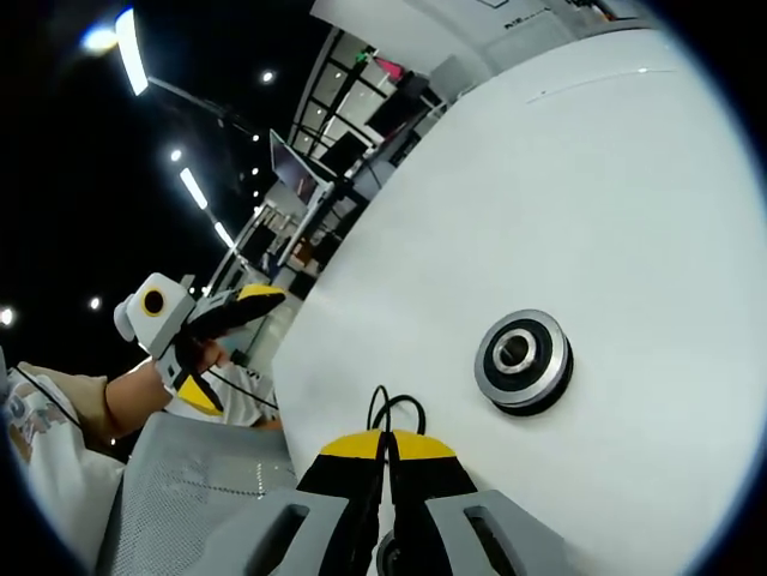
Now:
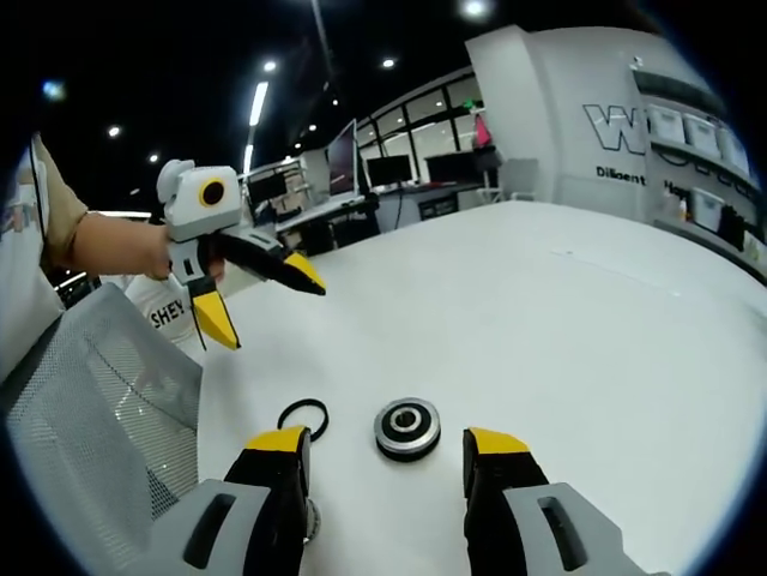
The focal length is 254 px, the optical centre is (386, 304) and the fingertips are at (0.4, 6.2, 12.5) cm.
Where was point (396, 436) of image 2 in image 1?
[514, 383]
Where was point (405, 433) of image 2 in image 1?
[523, 372]
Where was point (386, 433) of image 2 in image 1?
[499, 388]
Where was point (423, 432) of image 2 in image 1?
[547, 357]
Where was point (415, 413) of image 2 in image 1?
[523, 334]
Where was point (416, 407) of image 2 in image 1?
[519, 325]
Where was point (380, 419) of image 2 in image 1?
[481, 368]
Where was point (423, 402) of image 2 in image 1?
[525, 313]
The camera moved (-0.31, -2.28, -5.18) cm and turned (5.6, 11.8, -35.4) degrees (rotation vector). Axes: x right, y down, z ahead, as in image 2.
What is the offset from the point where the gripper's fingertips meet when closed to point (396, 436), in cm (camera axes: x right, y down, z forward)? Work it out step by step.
Match in image 1: (514, 383)
Lens distortion: significant, but it mostly cancels in the depth
Without the rotation = (514, 383) rotated by (-5.6, -11.8, 35.4) degrees = (387, 449)
Parallax in y = 449 - 436 = 13 px
Pixels from centre = 449 - 304 = 145 px
Depth = (focal length * move down - pixels from centre * move ahead) / parallax = (254 * (-2.28) - 145 * (-5.18)) / 13 = (-579.12 - (-751.1)) / 13 = 171.98 / 13 = 13.2 cm
Right of the camera: about 0.6 cm
Down from the camera: about 7.5 cm
Offset = (right, down, depth) - fingertips = (0.6, 7.5, 13.2) - (0.4, 6.2, 12.5) = (0.2, 1.3, 0.7) cm
Between the fingers? maybe
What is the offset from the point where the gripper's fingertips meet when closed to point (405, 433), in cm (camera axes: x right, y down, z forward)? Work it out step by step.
Match in image 1: (523, 372)
Lens distortion: too large to triangulate
Estimated depth: about 13.8 cm
Right of the camera: about 1.2 cm
Down from the camera: about 7.7 cm
Offset = (right, down, depth) - fingertips = (1.2, 7.7, 13.8) - (0.4, 6.2, 12.5) = (0.8, 1.5, 1.3) cm
Between the fingers? maybe
